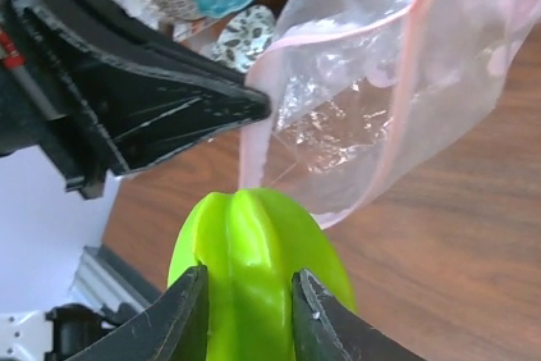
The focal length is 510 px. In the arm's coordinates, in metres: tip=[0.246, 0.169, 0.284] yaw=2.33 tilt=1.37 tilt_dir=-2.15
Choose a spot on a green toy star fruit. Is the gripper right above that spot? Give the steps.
Green toy star fruit: pixel (258, 319)
Spot straight below the gripper: (251, 272)
Gap right in the picture: about 0.006 m
Gap up in the picture: about -0.015 m
Picture right, in the arm's axes = (cos(yaw), sin(yaw)) = (cos(2.33), sin(2.33)) = (-0.688, 0.725)
Picture up, in the arm's axes = (-sin(yaw), cos(yaw)) = (-0.725, -0.688)
Move = gap right * picture right + gap up * picture up = 0.006 * (-0.688, 0.725) + (-0.015) * (-0.725, -0.688) = (0.007, 0.015) m
New position = tip + move = (0.246, 0.169) + (0.007, 0.015) = (0.253, 0.184) m
Length of the move = sqrt(0.007^2 + 0.015^2) = 0.017 m
Lined up (within 0.02 m)? 0.017 < 0.02, so yes
